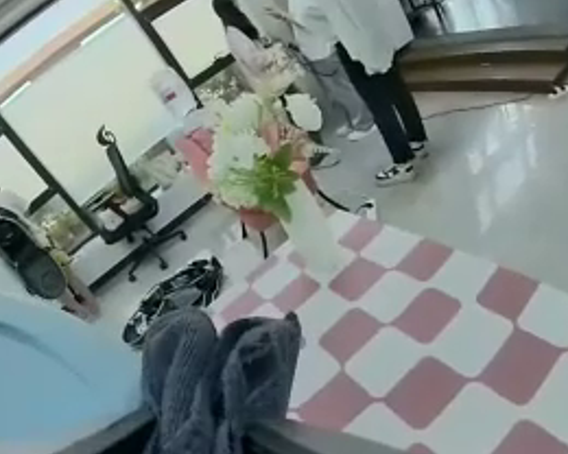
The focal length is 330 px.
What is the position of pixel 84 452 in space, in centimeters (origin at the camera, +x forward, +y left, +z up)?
(6.1, 4.7, -5.7)

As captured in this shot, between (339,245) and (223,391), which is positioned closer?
(223,391)

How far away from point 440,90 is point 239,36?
1.761 meters

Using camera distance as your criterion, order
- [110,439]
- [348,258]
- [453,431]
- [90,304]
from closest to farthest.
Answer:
[110,439]
[453,431]
[348,258]
[90,304]

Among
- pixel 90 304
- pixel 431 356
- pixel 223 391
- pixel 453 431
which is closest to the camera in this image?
pixel 223 391

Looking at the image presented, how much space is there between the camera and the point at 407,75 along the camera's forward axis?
10.071 ft

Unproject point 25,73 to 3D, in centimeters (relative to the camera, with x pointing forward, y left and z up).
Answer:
(237.3, 235.2, 155.5)

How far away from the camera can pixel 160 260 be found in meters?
2.829

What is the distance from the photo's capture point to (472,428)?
1.038ft

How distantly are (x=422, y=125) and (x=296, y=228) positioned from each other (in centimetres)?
212.2

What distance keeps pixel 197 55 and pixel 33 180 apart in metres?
2.116

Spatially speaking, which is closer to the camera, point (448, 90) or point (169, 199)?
point (448, 90)

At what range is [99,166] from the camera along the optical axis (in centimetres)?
295.2

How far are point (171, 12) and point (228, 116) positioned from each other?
332.4 centimetres

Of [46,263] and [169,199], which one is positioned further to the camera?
[169,199]

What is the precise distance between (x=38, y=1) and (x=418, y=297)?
366.3cm

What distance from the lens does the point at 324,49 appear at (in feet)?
8.339

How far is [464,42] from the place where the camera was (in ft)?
9.175

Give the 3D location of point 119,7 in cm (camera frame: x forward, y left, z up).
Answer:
(264.9, 147.4, 220.4)

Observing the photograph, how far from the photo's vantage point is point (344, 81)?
2.858 metres

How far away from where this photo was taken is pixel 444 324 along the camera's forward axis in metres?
0.434

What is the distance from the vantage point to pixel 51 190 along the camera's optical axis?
2.759 metres

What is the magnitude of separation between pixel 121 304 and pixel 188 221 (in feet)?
3.589
